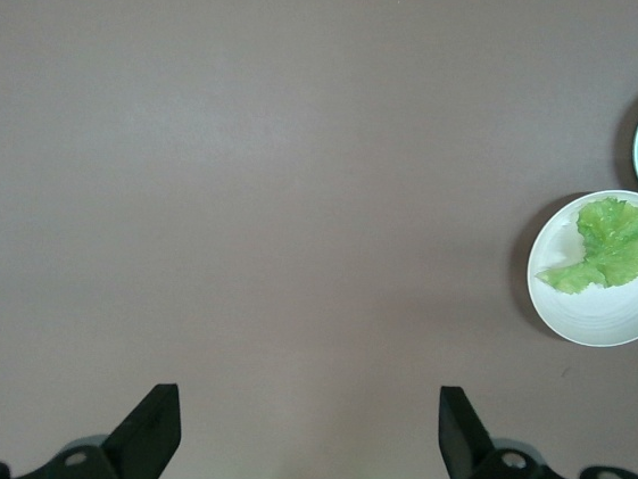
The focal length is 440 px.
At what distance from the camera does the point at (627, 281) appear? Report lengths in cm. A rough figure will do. 61 cm
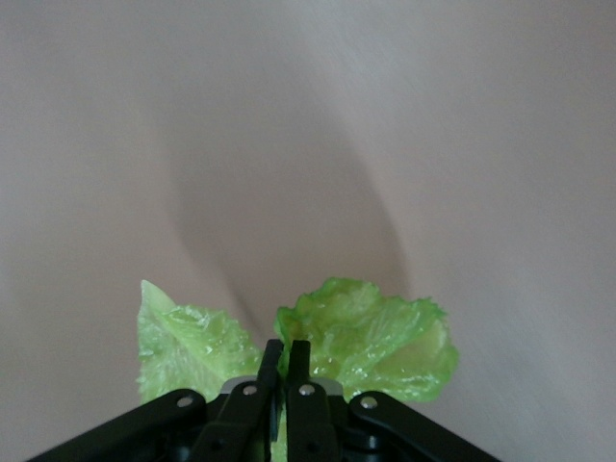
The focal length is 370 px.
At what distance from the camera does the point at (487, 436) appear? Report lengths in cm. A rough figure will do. 25 cm
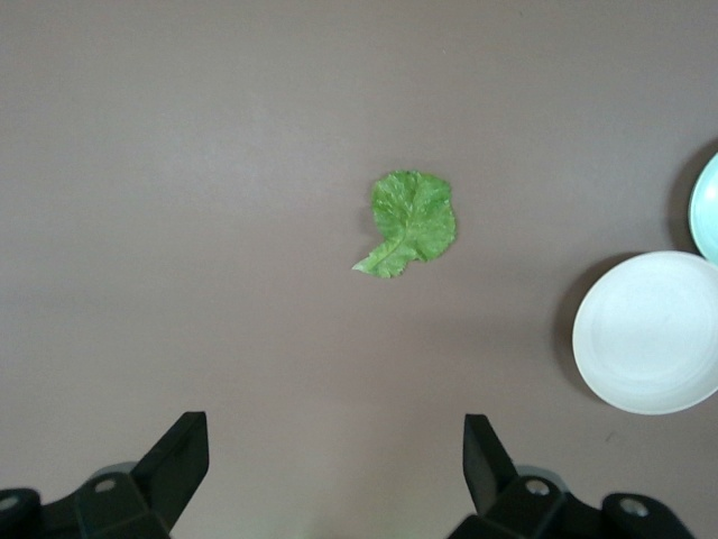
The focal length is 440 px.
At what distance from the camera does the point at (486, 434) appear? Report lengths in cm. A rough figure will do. 13 cm
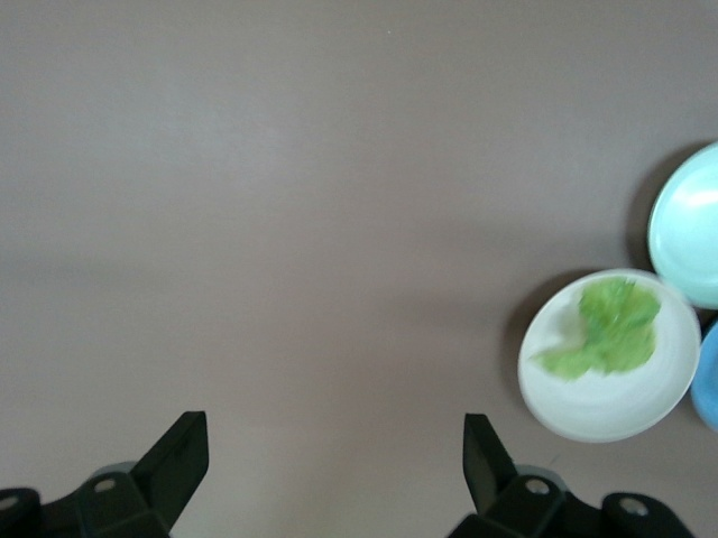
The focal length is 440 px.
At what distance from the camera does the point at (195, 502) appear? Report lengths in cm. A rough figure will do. 61 cm
